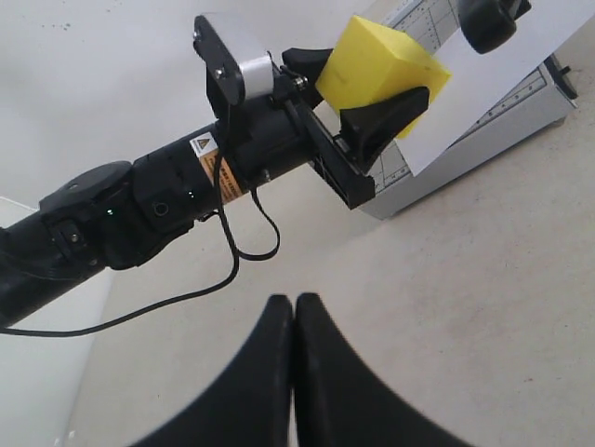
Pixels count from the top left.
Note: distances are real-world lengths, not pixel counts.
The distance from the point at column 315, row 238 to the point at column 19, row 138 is 65.0 cm.
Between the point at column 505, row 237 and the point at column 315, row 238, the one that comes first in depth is the point at column 505, row 237.
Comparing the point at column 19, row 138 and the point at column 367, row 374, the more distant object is the point at column 19, row 138.
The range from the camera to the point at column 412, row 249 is 39.3 cm.
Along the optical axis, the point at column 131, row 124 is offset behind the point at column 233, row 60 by 58.4 cm.
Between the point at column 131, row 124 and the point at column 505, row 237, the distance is 68.6 cm.
